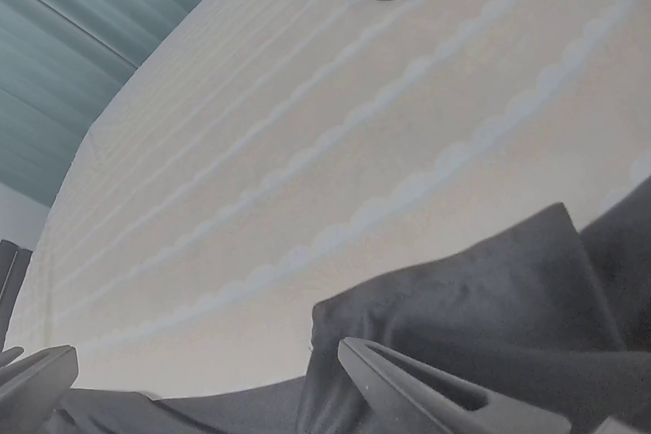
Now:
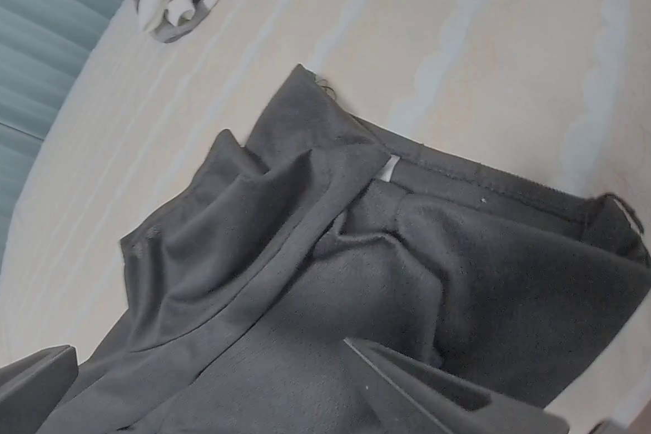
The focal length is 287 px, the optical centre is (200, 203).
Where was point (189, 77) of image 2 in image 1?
[429, 61]
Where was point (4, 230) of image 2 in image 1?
[72, 147]
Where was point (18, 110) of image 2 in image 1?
[117, 30]
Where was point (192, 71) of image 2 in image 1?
[433, 54]
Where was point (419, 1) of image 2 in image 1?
out of view
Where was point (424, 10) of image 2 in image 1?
out of view
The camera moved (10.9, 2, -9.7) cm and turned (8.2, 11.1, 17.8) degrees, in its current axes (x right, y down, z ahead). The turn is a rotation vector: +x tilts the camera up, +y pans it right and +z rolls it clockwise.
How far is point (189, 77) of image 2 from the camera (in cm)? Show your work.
Match in image 1: (429, 61)
Lens distortion: too large to triangulate
Estimated depth ≈ 30.4 cm
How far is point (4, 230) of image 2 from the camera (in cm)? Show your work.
Match in image 1: (72, 147)
Lens distortion: too large to triangulate
Estimated depth ≈ 185.5 cm
